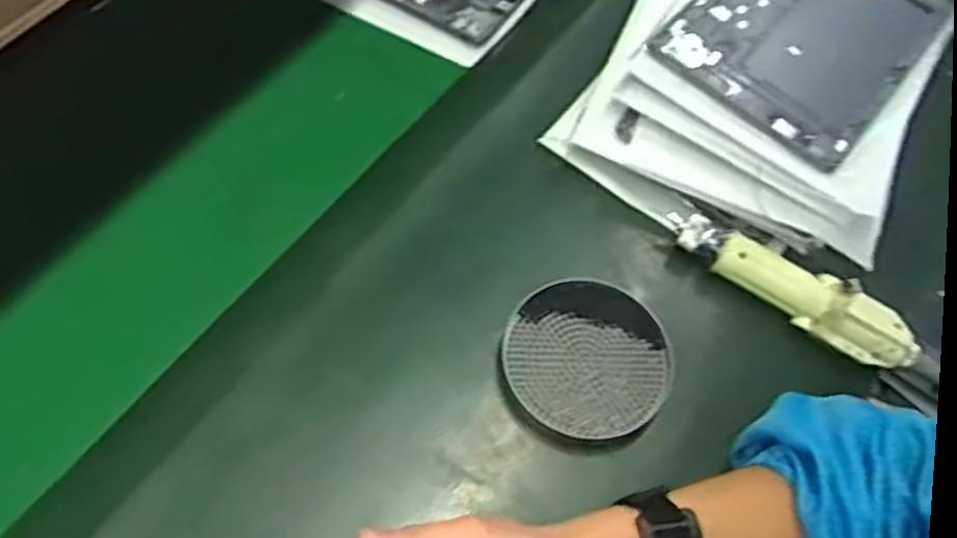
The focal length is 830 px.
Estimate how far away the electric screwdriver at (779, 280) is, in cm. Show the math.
Edge pixels: (669, 214), (919, 357)
True span across the view ≈ 21.1 cm
Span in the image = √((919 − 669)² + (357 − 214)²) = 288 px
Distance = focal length × true span ÷ span in the image = 830 × 21.1 ÷ 288 = 60.8 cm
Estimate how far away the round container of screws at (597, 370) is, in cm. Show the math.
Edge pixels: (499, 360), (672, 360)
True span across the view ≈ 11.9 cm
Span in the image = 672 − 499 = 173 px
Distance = focal length × true span ÷ span in the image = 830 × 11.9 ÷ 173 = 57.1 cm
